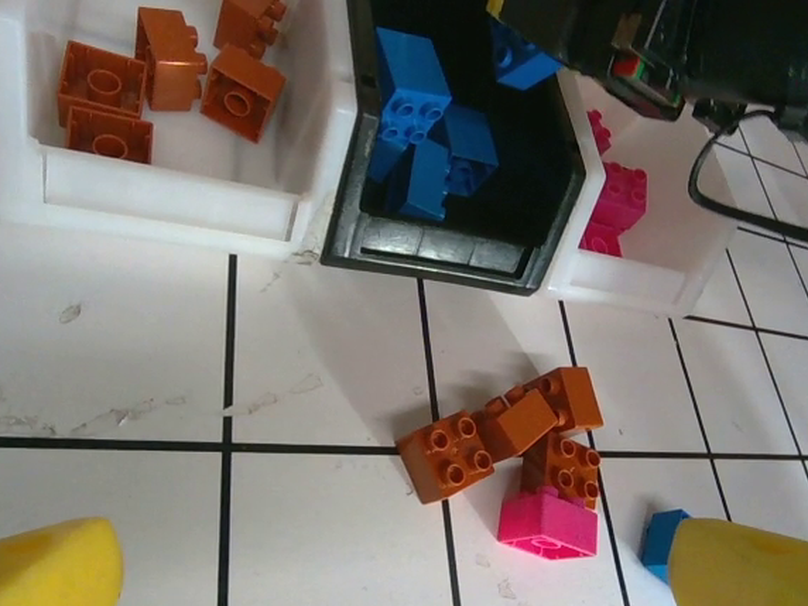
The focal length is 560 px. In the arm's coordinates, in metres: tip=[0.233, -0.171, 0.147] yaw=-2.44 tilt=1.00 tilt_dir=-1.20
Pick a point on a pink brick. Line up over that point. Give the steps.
Pink brick: pixel (545, 523)
Going straight down, the gripper lands at: (219, 581)
Error right in the picture ≈ 0.129 m
Error up in the picture ≈ 0.026 m
Picture right, in the arm's axes = (cos(yaw), sin(yaw)) = (cos(-2.44), sin(-2.44)) = (-0.764, -0.645)
Picture up, in the arm's axes = (-sin(yaw), cos(yaw)) = (0.645, -0.764)
Move = error right × picture right + error up × picture up = 0.129 × (-0.764, -0.645) + 0.026 × (0.645, -0.764) = (-0.082, -0.103) m
New position = tip + move = (0.233, -0.171) + (-0.082, -0.103) = (0.151, -0.274) m
Length of the move = √((-0.082)² + (-0.103)²) = 0.132 m
Lined up to begin with (within 0.02 m)? 0.132 ≥ 0.02, so no
